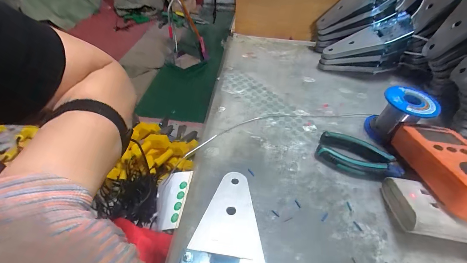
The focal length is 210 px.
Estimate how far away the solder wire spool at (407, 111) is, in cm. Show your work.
Endpoints: (367, 134), (436, 99)
Physical span ≈ 11.0 cm
Span in pixels = √((436 - 367)² + (134 - 99)²) = 77 px
Depth = focal length × physical span / span in pixels = 210 × 11.0 / 77 = 30.0 cm
